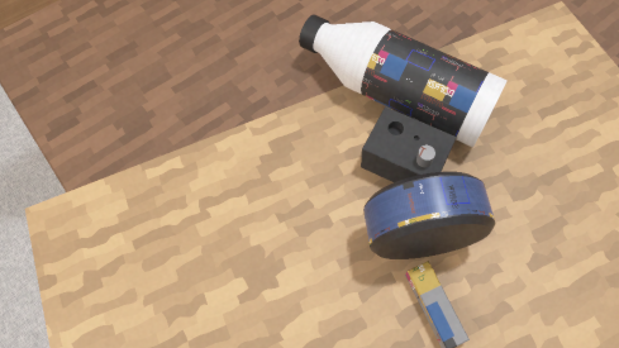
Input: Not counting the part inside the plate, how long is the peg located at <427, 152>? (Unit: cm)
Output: 1.3
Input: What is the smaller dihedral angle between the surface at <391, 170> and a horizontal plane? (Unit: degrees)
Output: 89
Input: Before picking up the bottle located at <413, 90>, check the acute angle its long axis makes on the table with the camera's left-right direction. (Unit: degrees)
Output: 31
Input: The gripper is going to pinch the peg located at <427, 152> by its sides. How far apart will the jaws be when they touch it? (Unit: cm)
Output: 1.2
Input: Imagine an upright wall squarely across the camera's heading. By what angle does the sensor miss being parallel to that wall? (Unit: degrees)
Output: 67
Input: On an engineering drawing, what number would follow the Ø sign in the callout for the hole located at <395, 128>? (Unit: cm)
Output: 1.2
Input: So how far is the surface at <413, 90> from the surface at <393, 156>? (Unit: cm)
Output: 5.3
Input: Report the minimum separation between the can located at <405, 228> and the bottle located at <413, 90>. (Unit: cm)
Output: 4.2
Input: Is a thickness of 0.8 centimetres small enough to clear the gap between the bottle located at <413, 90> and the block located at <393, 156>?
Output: No
